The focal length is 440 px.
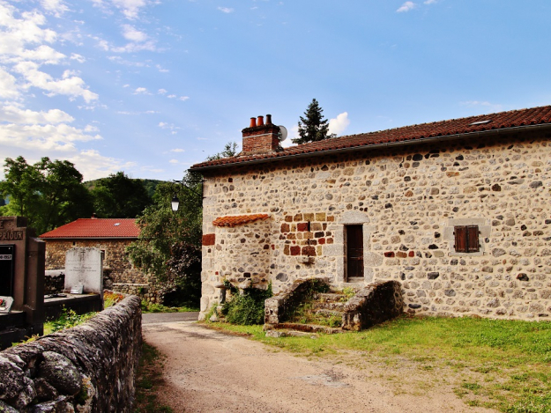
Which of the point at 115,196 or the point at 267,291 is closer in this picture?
the point at 267,291

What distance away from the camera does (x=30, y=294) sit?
6.73 m

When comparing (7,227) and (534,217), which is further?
(534,217)

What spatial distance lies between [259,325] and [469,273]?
5.07 meters

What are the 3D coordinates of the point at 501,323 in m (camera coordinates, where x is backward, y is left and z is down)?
(-8.66, -4.47, 2.32)

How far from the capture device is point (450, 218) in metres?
9.93

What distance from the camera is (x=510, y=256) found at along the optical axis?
923 cm

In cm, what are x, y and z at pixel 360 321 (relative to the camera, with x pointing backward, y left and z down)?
(-880, -169, 231)

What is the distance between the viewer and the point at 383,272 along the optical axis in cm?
1060

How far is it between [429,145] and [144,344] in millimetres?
7544

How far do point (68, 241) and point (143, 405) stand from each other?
1048 inches

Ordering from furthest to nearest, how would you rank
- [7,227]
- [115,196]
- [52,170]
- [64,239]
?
[115,196]
[52,170]
[64,239]
[7,227]

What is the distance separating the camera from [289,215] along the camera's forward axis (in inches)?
473

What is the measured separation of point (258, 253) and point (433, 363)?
20.4 feet

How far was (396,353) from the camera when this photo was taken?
7182 millimetres

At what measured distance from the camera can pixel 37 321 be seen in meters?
6.63

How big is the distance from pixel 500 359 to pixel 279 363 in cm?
328

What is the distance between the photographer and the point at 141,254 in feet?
71.1

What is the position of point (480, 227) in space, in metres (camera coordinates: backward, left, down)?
(-9.61, -4.49, 0.46)

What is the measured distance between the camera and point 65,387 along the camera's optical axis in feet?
7.35

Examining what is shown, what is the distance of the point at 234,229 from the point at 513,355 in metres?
7.24

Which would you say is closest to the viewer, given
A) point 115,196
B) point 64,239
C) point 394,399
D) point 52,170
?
point 394,399
